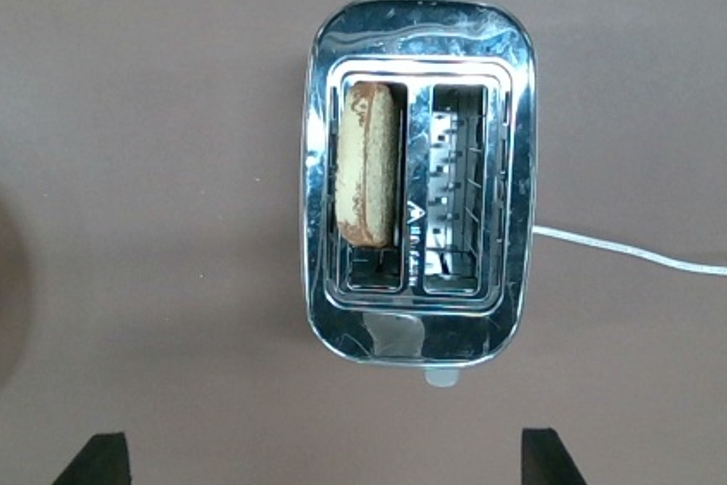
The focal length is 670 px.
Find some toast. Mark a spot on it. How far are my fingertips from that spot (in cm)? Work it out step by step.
Where the fingertips would meet: at (326, 442), depth ≈ 16.4 cm
Toast: at (368, 164), depth ≈ 42.6 cm
Ahead = object depth - fingertip depth = 42.6 - 16.4 = 26.2 cm
Right of the fingertips ≈ 1.0 cm
Down from the fingertips ≈ -8.3 cm
Distance = √(ahead² + right² + down²) = √(26.2² + 1.0² + (-8.3)²) = 27.5 cm
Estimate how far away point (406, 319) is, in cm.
44.2
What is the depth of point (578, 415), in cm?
62.4
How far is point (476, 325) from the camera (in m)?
0.44
